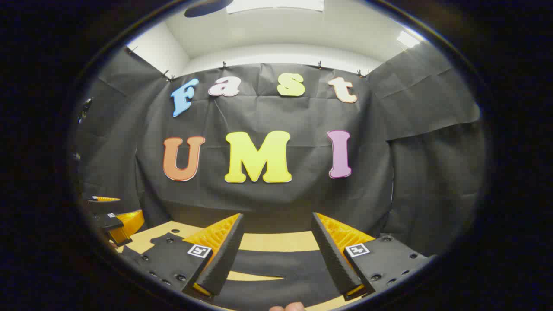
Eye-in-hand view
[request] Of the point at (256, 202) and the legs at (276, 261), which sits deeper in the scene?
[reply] Of the pair the point at (256, 202) and the legs at (276, 261), the one farther out is the point at (256, 202).
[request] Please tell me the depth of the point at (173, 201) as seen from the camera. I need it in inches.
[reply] The estimated depth of the point at (173, 201) from the camera is 24.5 inches.
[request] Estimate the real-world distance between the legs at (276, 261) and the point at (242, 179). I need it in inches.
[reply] Measured in 3D, the distance from the legs at (276, 261) to the point at (242, 179) is 18.9 inches.
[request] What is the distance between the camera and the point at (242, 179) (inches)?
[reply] The distance from the camera to the point at (242, 179) is 27.3 inches.
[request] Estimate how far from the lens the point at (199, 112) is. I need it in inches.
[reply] The point at (199, 112) is at a depth of 28.4 inches.
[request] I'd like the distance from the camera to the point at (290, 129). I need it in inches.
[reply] In camera coordinates, the point at (290, 129) has a depth of 30.1 inches.
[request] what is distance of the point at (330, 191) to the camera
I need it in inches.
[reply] The point at (330, 191) appears at a camera distance of 29.2 inches.
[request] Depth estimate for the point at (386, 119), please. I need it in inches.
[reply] The camera is separated from the point at (386, 119) by 29.4 inches.
